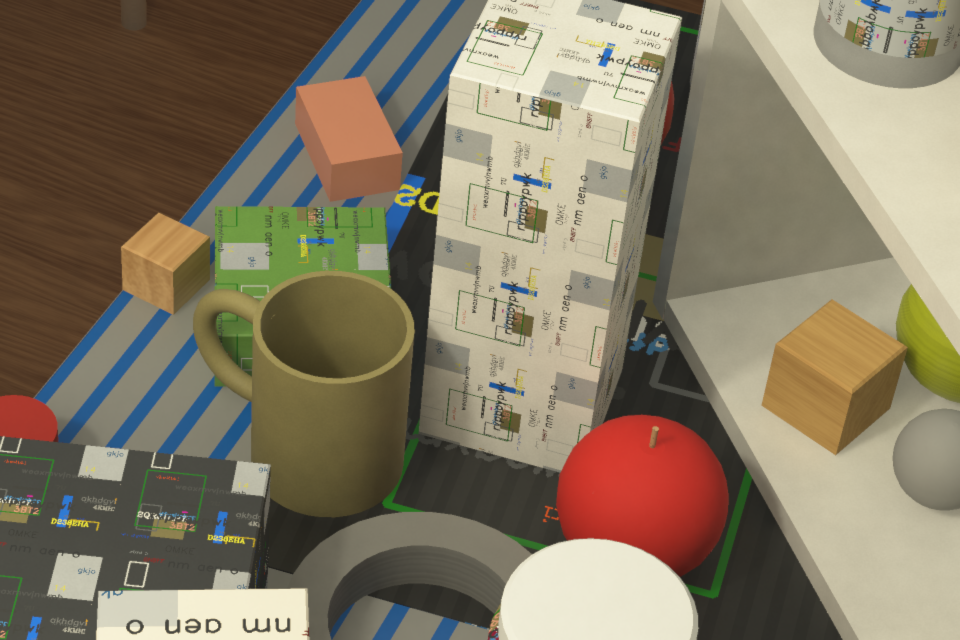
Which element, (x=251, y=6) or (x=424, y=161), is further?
(x=251, y=6)

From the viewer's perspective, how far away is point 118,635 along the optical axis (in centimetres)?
73.2

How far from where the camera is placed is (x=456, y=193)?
93.7cm

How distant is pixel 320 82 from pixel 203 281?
16.1 centimetres

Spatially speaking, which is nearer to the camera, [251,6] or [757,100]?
[757,100]

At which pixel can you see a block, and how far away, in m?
(348, 138), 1.140 m

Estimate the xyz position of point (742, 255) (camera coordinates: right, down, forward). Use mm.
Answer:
(120, -29, 1088)

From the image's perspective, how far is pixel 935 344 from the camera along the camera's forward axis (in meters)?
1.024

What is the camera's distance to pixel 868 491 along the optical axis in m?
1.017

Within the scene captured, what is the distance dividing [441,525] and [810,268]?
24.6cm

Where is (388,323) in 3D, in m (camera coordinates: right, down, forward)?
(-0.038, 0.001, 0.992)

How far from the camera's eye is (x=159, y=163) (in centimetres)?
248.6

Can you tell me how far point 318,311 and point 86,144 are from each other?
1548 millimetres

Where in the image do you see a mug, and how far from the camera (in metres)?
(314, 418), 0.957 metres

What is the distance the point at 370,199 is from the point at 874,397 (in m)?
0.268

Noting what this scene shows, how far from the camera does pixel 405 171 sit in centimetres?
116.2

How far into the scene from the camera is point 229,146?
2.514 m

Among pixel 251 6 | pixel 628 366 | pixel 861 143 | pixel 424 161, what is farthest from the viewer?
pixel 251 6

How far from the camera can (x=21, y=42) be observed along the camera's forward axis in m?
2.612
